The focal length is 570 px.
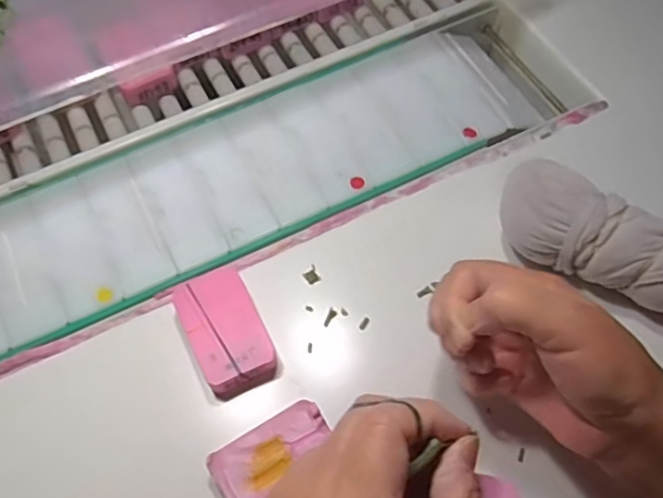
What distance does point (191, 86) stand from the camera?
0.48 m

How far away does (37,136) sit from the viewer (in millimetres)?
456

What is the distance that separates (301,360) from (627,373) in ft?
0.61

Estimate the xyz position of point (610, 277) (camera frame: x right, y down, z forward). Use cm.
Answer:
(16.9, 1.8, 35.0)

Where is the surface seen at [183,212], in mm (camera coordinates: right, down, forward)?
(-104, -25, 404)

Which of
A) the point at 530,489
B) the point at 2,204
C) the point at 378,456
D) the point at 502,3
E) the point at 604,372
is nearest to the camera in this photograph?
the point at 378,456

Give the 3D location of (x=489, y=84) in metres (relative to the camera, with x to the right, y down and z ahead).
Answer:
(0.126, -0.130, 0.469)

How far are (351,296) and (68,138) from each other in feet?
0.86

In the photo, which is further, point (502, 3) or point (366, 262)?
point (502, 3)

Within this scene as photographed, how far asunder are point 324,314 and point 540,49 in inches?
12.22

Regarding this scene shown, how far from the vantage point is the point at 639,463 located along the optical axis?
0.862 ft

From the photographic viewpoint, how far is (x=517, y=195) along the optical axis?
14.50 inches

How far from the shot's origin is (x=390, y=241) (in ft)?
1.32

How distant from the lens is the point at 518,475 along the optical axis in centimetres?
32.5

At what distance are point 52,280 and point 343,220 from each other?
0.663 feet

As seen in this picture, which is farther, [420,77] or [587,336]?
[420,77]

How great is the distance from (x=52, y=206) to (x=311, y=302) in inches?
7.89

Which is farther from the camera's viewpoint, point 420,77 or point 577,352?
point 420,77

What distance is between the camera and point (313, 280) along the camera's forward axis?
38.7 centimetres

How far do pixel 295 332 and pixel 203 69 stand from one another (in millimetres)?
249

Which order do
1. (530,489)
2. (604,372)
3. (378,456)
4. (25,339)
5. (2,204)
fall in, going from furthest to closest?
(2,204) → (25,339) → (530,489) → (604,372) → (378,456)

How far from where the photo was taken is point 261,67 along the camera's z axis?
0.49 m

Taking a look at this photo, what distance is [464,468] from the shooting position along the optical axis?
0.710 feet
